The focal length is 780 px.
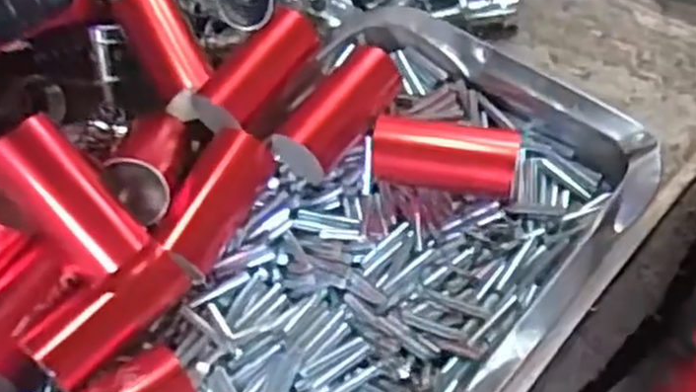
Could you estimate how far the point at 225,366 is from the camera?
0.32 metres

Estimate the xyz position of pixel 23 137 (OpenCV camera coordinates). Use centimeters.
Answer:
(-11.5, -2.1, 28.3)

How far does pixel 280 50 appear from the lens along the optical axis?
1.184 ft

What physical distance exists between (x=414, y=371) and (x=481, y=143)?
9.7 centimetres

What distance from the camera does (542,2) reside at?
0.42 meters

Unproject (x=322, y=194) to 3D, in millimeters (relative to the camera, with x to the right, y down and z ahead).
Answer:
(-11, -1, 356)

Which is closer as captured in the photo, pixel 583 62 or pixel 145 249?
pixel 145 249

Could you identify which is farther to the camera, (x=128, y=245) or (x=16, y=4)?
(x=16, y=4)

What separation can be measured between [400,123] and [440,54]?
2.20 inches

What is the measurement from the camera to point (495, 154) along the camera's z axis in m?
0.32

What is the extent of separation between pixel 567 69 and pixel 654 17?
0.181 feet

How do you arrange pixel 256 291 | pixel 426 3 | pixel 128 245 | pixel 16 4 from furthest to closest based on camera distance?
pixel 426 3 > pixel 16 4 > pixel 256 291 > pixel 128 245

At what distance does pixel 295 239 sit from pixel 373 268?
38 millimetres

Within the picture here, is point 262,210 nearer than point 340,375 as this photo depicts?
No

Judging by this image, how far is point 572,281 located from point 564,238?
0.03m

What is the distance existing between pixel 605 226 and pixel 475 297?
59 mm

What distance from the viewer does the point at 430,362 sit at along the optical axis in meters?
0.31

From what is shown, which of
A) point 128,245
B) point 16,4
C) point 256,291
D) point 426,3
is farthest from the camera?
point 426,3

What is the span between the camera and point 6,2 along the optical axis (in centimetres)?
36.9

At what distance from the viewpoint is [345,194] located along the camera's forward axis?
356mm

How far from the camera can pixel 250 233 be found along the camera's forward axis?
0.35 m

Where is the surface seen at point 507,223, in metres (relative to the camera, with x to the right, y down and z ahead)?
(0.069, 0.012, 0.333)

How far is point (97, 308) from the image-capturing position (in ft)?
0.96
